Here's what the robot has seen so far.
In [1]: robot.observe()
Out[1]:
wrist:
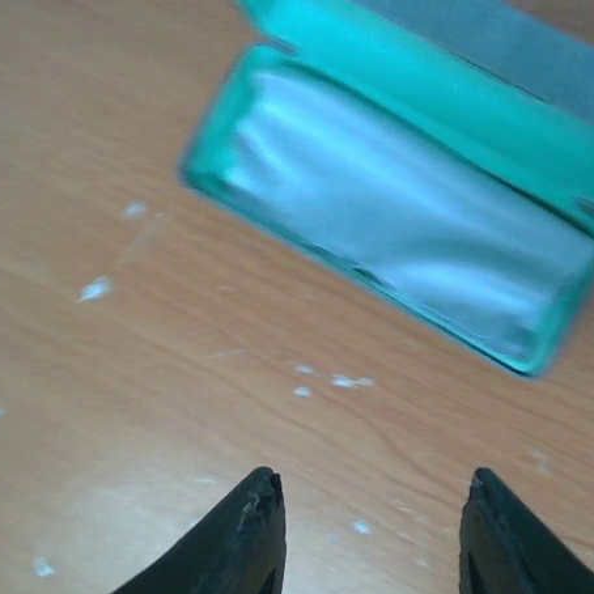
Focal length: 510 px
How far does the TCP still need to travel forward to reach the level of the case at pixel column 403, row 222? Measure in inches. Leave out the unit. 5.1
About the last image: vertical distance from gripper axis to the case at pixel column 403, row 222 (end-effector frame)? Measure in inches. up 0.4
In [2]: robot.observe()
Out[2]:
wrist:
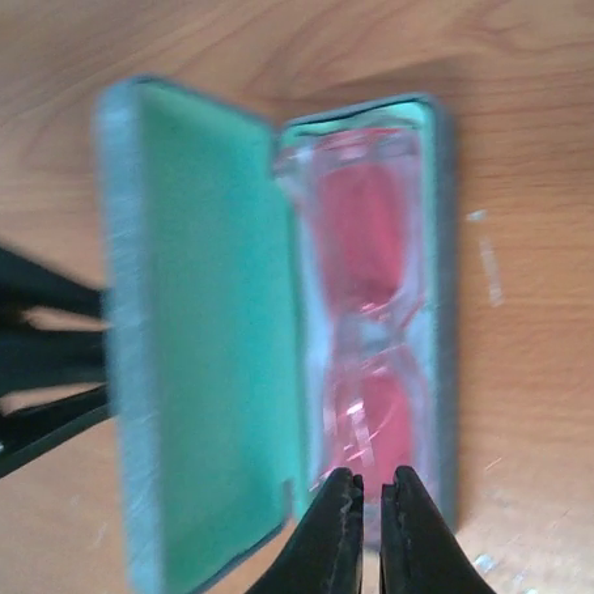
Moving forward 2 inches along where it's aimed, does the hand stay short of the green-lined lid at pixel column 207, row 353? yes
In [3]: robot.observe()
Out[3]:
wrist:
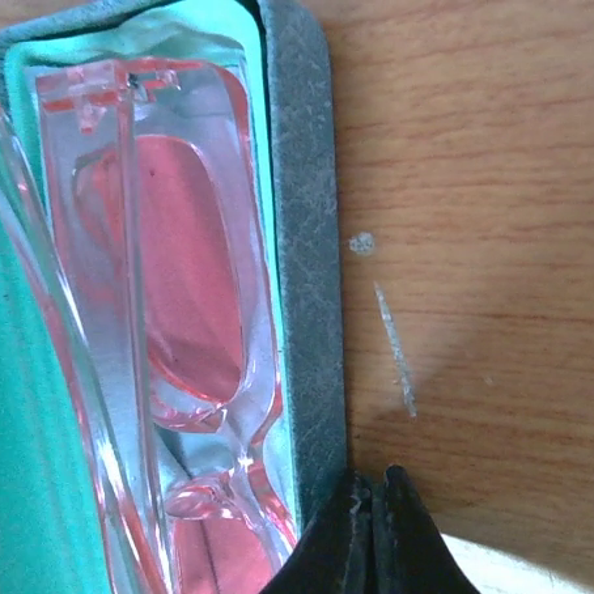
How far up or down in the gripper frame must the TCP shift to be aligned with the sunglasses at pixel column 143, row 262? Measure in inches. up 1.3
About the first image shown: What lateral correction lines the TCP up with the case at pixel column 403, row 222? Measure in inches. right 0.5
